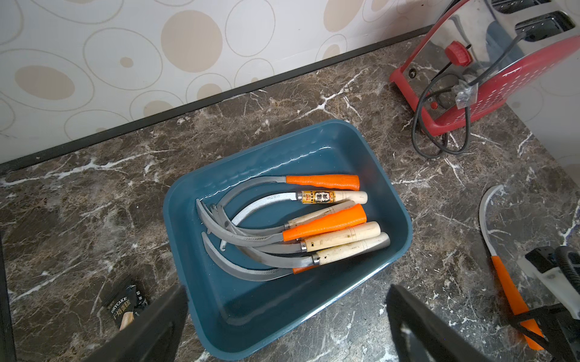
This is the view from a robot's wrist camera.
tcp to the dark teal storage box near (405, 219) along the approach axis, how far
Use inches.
Around 8.2 inches to go.
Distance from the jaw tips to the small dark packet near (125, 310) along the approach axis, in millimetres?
119 millimetres in the pointing direction.
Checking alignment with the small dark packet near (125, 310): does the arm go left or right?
Left, I think.
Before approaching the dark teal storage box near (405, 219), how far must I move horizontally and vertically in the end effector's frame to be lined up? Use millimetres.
Aligning the claw with the dark teal storage box near (405, 219) in the gripper frame takes 195 millimetres to the right and 117 millimetres down.
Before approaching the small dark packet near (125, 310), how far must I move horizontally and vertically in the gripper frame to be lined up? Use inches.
To center the small dark packet near (125, 310) on the tool axis, the gripper moves 9.2 inches to the left and 7.9 inches down.
